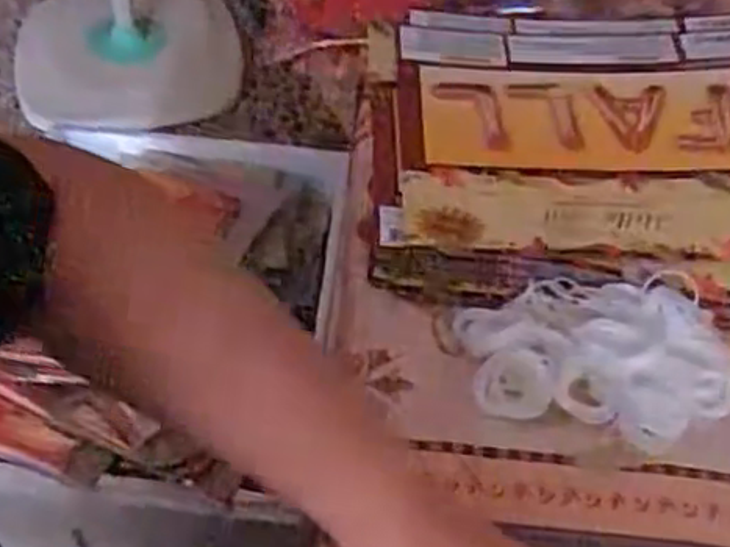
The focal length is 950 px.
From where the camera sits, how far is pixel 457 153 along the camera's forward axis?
18.36 inches

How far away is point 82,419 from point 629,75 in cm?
59.2

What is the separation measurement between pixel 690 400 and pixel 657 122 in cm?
15.6

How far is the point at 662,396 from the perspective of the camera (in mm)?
402

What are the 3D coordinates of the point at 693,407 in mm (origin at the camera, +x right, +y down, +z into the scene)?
(138, 56, 402)

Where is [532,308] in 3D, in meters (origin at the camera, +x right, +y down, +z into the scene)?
(0.076, 0.016, 0.431)

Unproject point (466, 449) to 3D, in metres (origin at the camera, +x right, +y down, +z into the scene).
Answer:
(0.043, 0.074, 0.402)

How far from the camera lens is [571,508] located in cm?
39.0

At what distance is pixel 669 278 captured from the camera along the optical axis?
0.43 metres

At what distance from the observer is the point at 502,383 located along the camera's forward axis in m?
0.41

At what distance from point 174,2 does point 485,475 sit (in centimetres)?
132.6

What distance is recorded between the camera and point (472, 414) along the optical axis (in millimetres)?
410

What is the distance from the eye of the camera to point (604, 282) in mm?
429

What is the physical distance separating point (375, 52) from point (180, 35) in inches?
44.31

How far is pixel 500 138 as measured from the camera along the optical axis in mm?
475

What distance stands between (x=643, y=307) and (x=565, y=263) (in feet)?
0.13

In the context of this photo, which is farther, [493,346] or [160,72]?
[160,72]

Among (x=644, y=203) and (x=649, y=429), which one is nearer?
(x=649, y=429)

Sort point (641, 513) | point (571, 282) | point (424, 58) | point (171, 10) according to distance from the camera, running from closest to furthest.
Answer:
point (641, 513) < point (571, 282) < point (424, 58) < point (171, 10)

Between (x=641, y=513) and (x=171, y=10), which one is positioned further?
(x=171, y=10)

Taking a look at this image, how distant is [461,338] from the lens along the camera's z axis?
43.1 cm

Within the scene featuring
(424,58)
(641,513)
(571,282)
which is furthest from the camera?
(424,58)

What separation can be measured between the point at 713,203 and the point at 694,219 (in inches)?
0.58
